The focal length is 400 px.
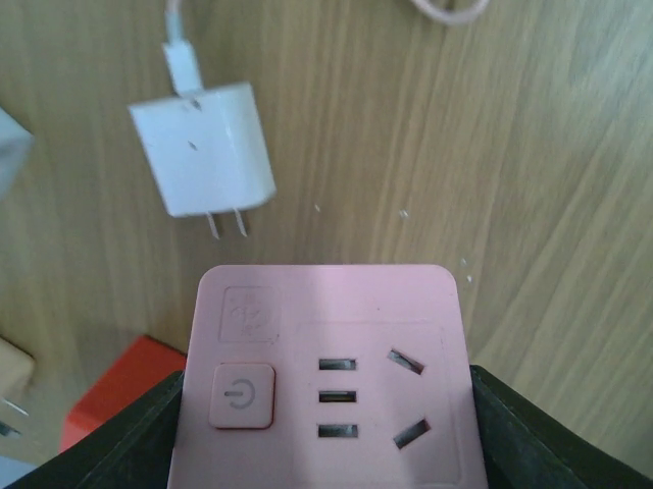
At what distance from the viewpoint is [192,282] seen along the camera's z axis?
204 mm

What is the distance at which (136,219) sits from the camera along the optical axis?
0.194 metres

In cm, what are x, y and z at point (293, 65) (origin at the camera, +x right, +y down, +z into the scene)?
(-1.2, -6.8, 14.8)

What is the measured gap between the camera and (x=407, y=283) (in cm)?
9.0

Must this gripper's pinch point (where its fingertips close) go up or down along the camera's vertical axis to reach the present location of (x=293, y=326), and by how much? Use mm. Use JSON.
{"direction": "up", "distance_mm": 18}

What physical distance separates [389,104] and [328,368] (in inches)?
4.10

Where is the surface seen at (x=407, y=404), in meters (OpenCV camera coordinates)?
(0.016, 0.030, 0.078)

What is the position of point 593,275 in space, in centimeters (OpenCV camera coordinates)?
(10.9, 1.1, 16.1)

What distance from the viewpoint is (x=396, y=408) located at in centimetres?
7.7

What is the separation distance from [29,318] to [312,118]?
0.717 ft

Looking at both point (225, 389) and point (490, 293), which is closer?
point (225, 389)

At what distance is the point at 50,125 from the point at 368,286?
174 mm

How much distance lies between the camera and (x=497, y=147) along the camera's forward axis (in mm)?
146

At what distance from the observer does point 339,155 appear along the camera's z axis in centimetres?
15.9

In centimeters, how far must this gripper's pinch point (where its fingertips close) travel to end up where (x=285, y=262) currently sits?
9.8

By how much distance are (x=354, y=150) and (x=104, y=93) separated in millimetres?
108

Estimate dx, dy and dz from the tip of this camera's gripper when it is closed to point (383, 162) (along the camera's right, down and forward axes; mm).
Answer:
(22, -68, 62)

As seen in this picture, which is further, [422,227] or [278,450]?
[422,227]

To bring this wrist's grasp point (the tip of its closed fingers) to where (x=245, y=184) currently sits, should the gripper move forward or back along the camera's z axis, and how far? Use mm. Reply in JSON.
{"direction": "forward", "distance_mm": 49}

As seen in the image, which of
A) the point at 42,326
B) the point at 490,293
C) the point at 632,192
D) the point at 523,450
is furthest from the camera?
the point at 42,326

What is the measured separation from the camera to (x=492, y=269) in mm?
168

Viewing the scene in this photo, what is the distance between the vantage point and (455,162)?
0.498 feet

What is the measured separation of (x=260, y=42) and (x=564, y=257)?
5.69 inches

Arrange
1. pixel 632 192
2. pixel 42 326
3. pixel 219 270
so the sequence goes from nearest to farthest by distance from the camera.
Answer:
pixel 219 270 → pixel 632 192 → pixel 42 326

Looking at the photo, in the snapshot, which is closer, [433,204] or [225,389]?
[225,389]

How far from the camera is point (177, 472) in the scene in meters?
0.073

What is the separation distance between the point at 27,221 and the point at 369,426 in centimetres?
21.6
